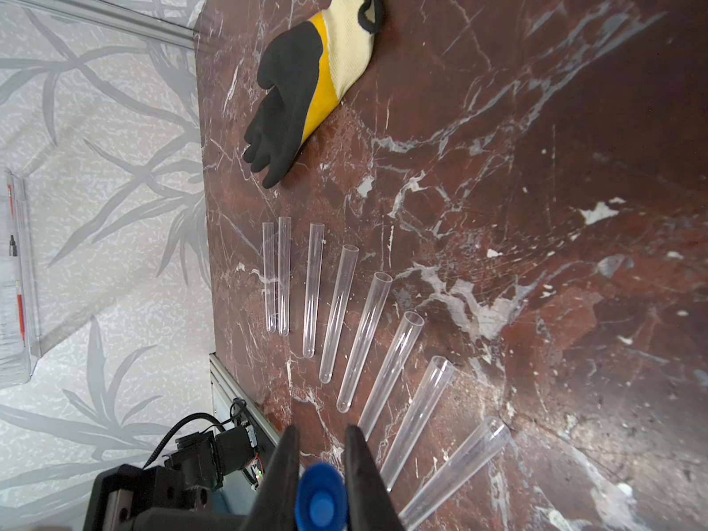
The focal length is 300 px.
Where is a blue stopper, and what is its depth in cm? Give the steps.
Location: (322, 493)
Edges: (296, 496), (346, 496)
Apparent size = 346 - 296 = 50 px
Physical size ≈ 1.1 cm
Depth = focal length * physical size / apparent size = 300 * 1.1 / 50 = 6.6 cm
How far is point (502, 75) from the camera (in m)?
0.164
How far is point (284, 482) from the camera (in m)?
0.067
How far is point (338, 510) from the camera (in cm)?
6.2
